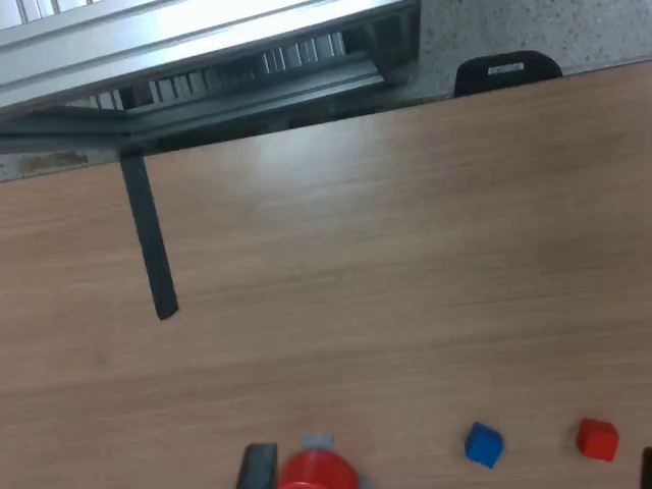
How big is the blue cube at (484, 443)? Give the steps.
Real size: about 3.4 cm
Edge pixels: (475, 462), (492, 429)
Size in the image = sqrt((492 - 475)^2 + (462 - 429)^2) = 37 px
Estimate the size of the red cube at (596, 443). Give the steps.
Real size: about 3.2 cm
Edge pixels: (593, 457), (602, 422)
Size in the image = sqrt((602 - 593)^2 + (457 - 422)^2) = 36 px
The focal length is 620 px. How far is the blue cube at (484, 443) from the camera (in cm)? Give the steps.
Depth = focal length * real size / size in the image = 620 * 3.4 / 37 = 57.0 cm
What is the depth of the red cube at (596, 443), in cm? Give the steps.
Depth = focal length * real size / size in the image = 620 * 3.2 / 36 = 55.1 cm
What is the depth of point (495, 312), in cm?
56.2
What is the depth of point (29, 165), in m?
1.453
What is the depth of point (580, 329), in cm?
55.4
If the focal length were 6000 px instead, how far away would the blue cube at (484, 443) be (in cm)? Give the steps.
Depth = focal length * real size / size in the image = 6000 * 3.4 / 37 = 551.4 cm
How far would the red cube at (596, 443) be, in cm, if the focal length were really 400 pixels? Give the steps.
Depth = focal length * real size / size in the image = 400 * 3.2 / 36 = 35.6 cm
